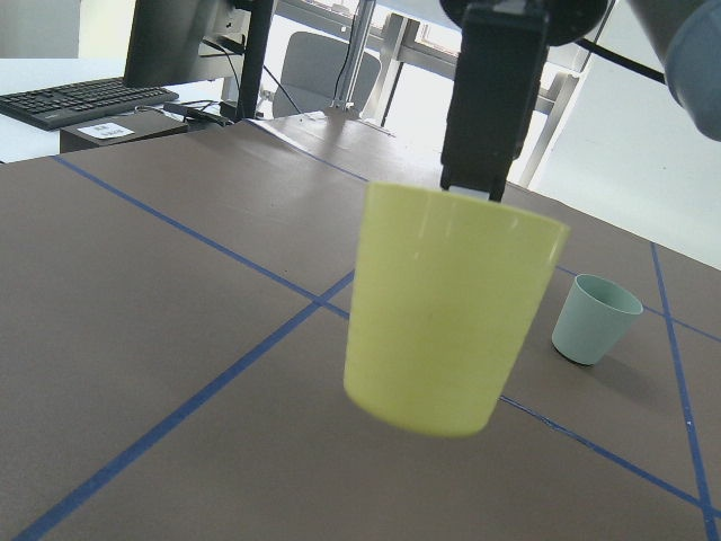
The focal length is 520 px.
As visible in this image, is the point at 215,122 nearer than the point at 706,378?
No

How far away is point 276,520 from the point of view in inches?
13.00

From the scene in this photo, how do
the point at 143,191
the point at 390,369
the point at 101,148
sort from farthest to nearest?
the point at 101,148 > the point at 143,191 > the point at 390,369

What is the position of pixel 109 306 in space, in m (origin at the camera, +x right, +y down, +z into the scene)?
(-0.218, 0.029, 0.454)

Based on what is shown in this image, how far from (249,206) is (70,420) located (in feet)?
1.32

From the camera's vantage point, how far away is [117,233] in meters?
0.55

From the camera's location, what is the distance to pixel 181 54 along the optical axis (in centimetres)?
92.4

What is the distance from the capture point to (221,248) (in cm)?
58.9

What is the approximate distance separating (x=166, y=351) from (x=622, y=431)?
1.435 ft

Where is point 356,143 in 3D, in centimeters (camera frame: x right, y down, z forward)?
(-0.8, -26.9, 109.0)

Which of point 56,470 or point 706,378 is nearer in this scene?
point 56,470

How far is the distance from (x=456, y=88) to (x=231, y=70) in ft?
3.27

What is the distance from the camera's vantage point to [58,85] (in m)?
1.06

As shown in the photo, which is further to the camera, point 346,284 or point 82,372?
point 346,284

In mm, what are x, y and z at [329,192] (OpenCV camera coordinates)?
(-49, -127, 825)

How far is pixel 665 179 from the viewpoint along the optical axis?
1909 mm

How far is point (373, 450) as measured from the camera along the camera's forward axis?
0.40 metres

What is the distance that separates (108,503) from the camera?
1.009 ft

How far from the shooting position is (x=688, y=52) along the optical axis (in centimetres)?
26.2

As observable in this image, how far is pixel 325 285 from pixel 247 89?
64.5 cm

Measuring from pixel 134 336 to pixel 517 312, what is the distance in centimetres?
34.3

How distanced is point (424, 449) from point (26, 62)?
3.997ft

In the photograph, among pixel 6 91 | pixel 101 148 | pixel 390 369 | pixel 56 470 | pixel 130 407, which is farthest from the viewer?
pixel 6 91
